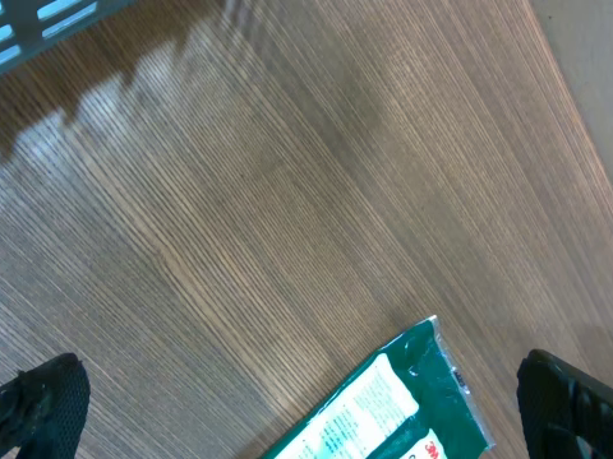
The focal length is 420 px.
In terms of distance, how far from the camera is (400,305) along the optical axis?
30.5 cm

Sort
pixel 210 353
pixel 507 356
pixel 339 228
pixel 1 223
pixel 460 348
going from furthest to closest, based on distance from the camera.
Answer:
pixel 507 356
pixel 460 348
pixel 339 228
pixel 210 353
pixel 1 223

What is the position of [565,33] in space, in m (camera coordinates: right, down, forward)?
(0.231, -0.175, 0.368)

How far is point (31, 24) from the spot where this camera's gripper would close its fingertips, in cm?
15.8

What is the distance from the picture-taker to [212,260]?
0.813 ft

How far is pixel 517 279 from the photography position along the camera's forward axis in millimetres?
356

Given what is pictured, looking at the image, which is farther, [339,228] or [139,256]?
[339,228]

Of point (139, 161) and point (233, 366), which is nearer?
point (139, 161)

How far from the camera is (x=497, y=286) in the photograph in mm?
346

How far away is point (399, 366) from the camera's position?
11.52 inches

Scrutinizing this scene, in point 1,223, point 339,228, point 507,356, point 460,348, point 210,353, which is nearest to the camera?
point 1,223

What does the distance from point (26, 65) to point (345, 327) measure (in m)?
0.240

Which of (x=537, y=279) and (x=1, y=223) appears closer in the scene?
(x=1, y=223)

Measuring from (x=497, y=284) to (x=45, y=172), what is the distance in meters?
0.333

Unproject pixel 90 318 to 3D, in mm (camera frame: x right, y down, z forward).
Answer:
(-116, 48, 220)

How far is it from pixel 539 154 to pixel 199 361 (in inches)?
13.02

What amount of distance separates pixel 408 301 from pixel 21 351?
24.2 cm

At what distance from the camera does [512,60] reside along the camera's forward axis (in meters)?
0.354

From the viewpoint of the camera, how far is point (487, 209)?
13.44 inches

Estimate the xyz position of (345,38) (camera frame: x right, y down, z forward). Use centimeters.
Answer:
(2.7, -13.2, 28.6)

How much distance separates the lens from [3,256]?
0.204 m

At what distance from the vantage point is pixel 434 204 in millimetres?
318

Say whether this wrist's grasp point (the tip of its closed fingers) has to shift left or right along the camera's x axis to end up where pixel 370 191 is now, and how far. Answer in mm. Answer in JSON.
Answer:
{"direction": "right", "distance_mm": 47}

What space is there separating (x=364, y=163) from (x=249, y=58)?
0.104 meters

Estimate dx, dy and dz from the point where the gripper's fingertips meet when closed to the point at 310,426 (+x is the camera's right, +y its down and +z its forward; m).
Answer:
(0.004, 0.093, 0.169)

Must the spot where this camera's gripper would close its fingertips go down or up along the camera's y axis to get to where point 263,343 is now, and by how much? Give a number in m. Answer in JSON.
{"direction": "down", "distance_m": 0.038}

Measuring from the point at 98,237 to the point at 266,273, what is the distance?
0.098 m
